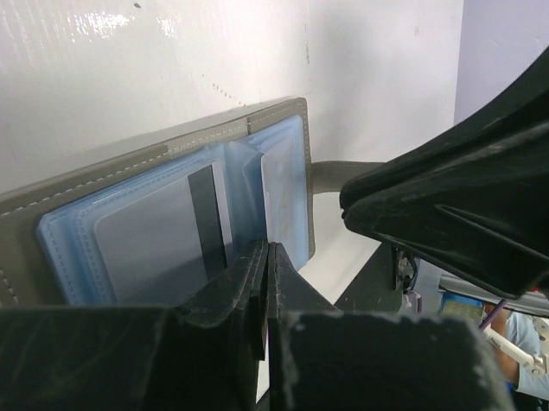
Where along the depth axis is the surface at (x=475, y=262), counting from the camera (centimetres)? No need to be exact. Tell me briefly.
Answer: I'd say 14 centimeters.
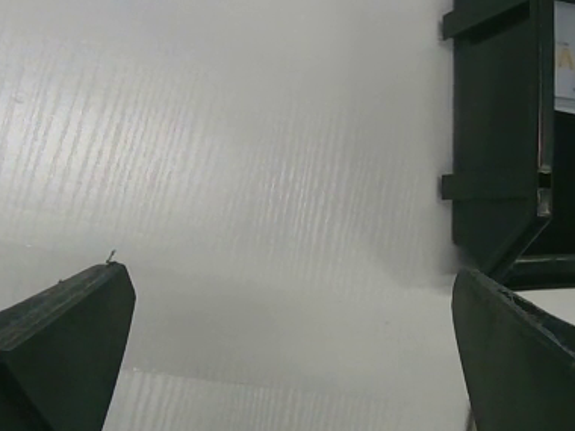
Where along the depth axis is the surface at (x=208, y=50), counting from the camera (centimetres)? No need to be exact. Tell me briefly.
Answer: I'd say 29 centimeters.
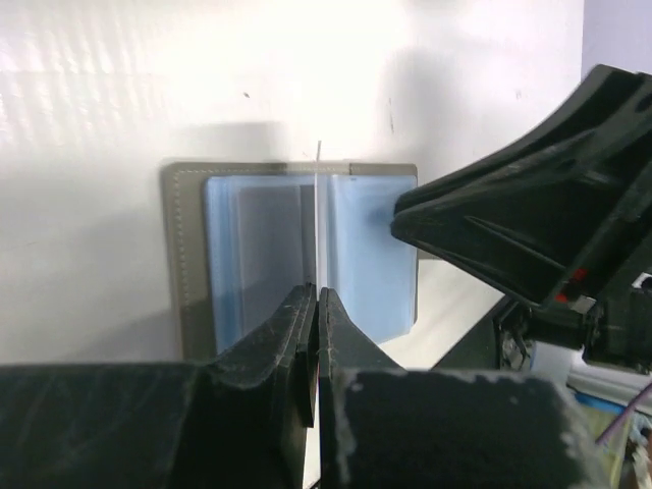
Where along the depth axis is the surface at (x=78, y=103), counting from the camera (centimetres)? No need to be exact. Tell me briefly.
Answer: I'd say 12 centimeters.
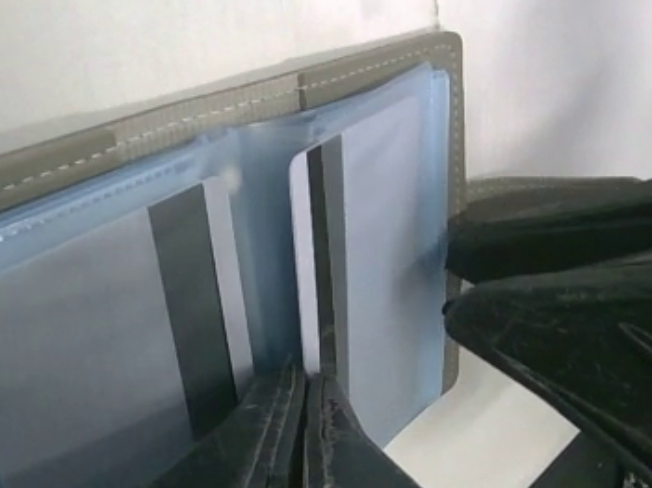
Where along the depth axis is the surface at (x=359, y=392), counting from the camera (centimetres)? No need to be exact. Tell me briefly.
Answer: I'd say 17 centimeters.
